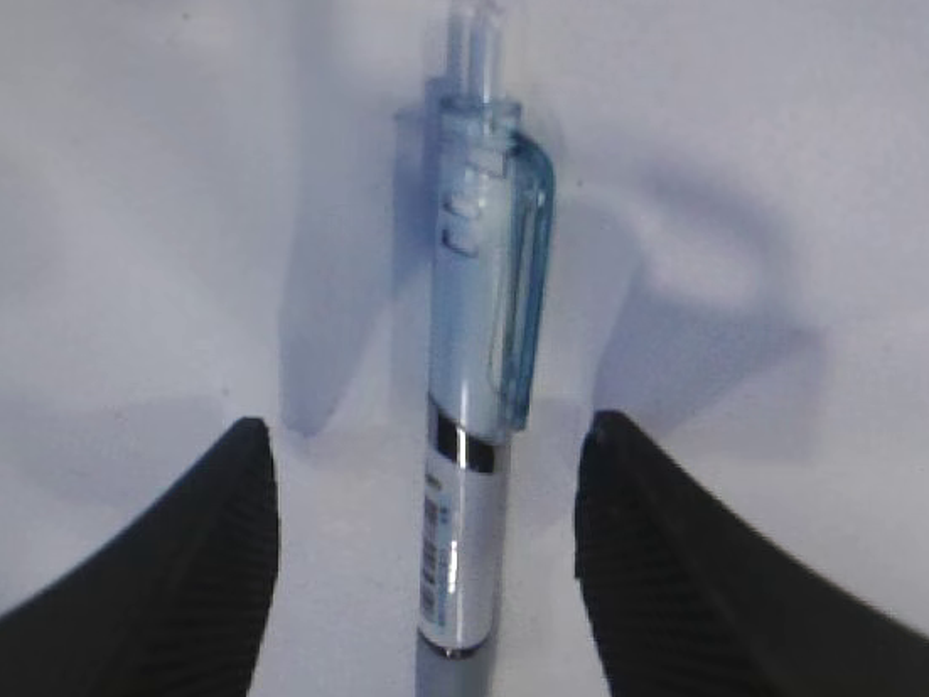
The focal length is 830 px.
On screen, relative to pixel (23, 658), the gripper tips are higher.
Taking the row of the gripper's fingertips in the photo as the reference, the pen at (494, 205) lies above it.
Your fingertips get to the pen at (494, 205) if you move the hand 1.0 centimeters to the right, 3.5 centimeters up and 0.2 centimeters forward.
